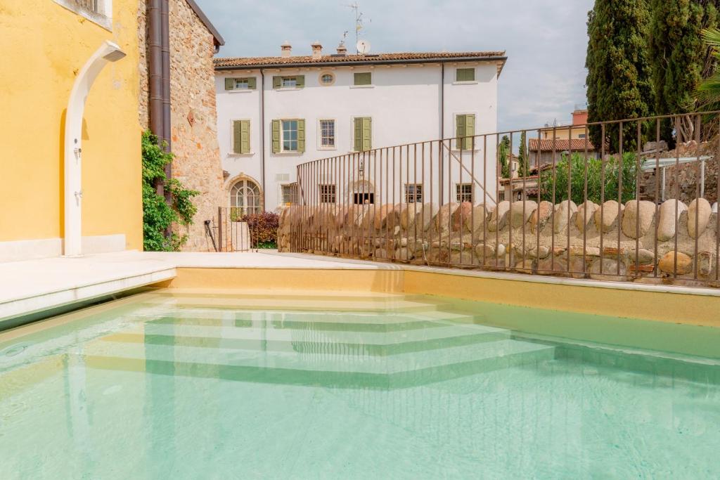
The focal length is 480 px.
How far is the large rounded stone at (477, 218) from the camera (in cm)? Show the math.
Endpoints: (482, 203), (472, 232)
Real span ≈ 31.9 cm
Apparent span = sqrt((482 - 472)^2 + (232 - 203)^2) = 31 px
Distance = focal length * real span / apparent span = 480 * 31.9 / 31 = 493.9 cm
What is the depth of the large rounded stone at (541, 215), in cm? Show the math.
Endpoints: (550, 202), (529, 230)
Real span ≈ 33.7 cm
Apparent span = sqrt((550 - 529)^2 + (230 - 202)^2) = 35 px
Distance = focal length * real span / apparent span = 480 * 33.7 / 35 = 462.2 cm
